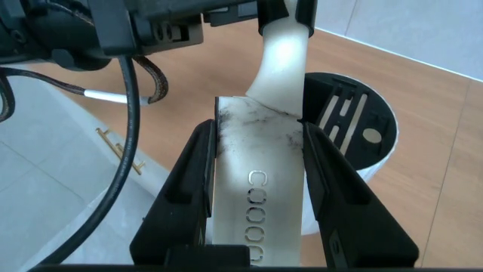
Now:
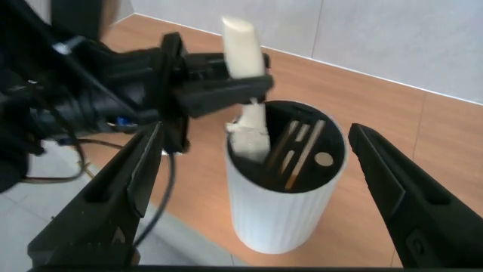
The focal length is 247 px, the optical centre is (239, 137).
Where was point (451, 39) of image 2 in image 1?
out of view
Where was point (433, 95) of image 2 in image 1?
[479, 83]
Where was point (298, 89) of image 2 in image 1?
[328, 68]
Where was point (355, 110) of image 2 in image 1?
[389, 94]
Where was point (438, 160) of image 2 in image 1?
[480, 154]
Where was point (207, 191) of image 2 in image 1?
hidden
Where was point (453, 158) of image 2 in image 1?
out of view
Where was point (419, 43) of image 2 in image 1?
[474, 22]
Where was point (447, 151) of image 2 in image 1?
out of view
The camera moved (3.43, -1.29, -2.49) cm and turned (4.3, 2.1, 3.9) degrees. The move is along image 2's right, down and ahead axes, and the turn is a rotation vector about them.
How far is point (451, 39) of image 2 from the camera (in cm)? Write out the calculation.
In image 1: out of view, so can't triangulate
Depth ≈ 53.2 cm
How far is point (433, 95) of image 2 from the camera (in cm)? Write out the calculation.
In image 1: (479, 83)
Lens distortion: small
With the camera's turn undone = (479, 83) rotated by (-4.3, -2.1, -3.9) degrees = (455, 89)
Shift in x = 455 - 433 = 22 px
Pixels from centre = 455 - 239 = 216 px
Depth = (focal length × move right - pixels from centre × move ahead) / shift = (247 × 3.43 - 216 × (-2.49)) / 22 = (847.21 - (-537.84)) / 22 = 1385.05 / 22 = 63.0 cm
